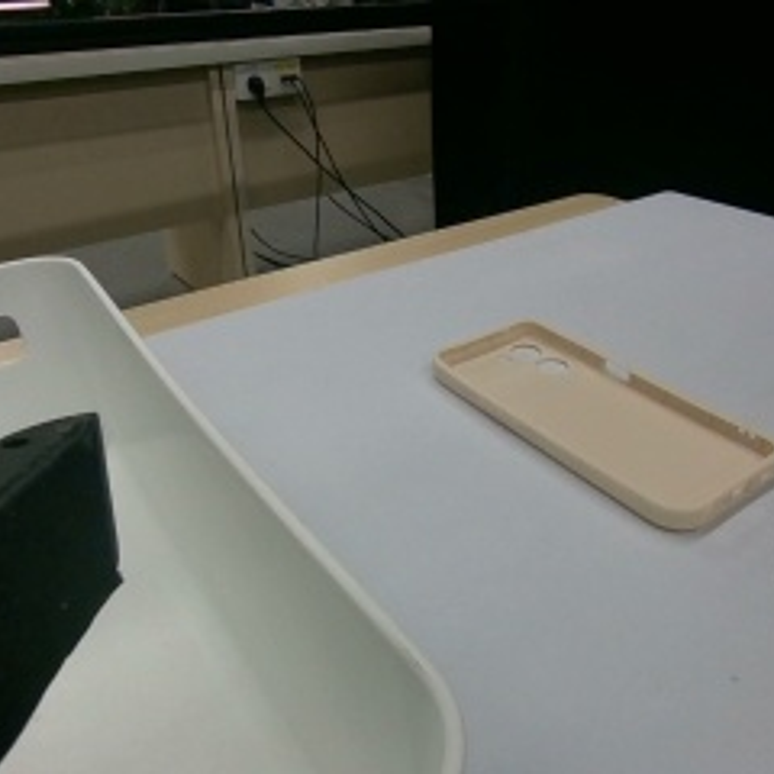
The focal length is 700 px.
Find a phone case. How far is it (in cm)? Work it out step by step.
Pixel: (653, 446)
Opposite edges: (447, 348), (747, 498)
Span in the image = √((747 - 447)² + (498 - 348)²) = 335 px
Real span ≈ 17.2 cm
Distance = focal length × real span / span in the image = 700 × 17.2 / 335 = 35.9 cm
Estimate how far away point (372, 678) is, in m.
0.138
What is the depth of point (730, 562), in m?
0.265
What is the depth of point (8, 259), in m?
1.419
